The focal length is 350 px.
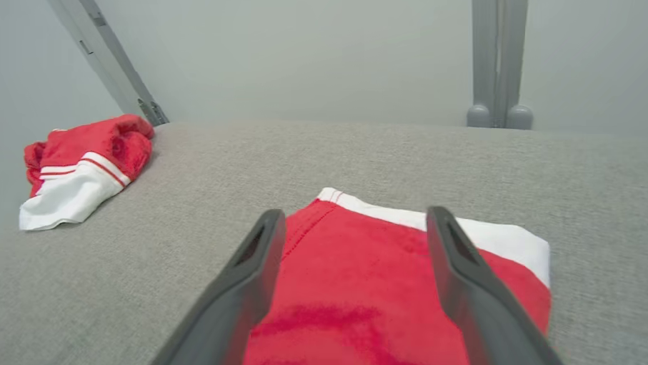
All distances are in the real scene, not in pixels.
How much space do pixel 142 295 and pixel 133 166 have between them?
21.4cm

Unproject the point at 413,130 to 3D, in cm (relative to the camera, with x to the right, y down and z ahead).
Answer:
(9.8, -5.6, 38.0)

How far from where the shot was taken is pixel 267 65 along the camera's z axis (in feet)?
2.652

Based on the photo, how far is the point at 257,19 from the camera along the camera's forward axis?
740 millimetres

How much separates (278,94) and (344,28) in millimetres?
257

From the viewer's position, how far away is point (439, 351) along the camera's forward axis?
0.147m

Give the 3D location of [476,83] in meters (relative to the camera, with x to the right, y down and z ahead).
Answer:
(0.262, -0.170, 0.593)

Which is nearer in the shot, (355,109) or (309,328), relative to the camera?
(309,328)

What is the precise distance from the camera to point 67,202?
16.06 inches

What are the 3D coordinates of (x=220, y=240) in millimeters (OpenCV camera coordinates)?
(-87, 50, 300)

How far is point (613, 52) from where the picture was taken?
1.524ft

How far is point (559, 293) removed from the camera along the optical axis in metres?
0.186

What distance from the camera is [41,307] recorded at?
1.006ft

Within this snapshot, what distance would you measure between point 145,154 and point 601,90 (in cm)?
65.2

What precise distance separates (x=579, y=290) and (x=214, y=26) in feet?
2.783

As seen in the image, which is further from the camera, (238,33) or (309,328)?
(238,33)

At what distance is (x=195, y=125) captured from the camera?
54.5cm

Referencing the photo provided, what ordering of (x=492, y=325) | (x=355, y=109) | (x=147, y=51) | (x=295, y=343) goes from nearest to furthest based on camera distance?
(x=492, y=325)
(x=295, y=343)
(x=355, y=109)
(x=147, y=51)

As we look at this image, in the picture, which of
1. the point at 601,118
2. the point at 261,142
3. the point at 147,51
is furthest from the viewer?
the point at 147,51

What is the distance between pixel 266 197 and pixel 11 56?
0.863 m

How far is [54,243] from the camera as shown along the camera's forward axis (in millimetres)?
382

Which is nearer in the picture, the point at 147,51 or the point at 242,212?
the point at 242,212

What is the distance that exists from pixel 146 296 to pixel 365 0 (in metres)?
0.555
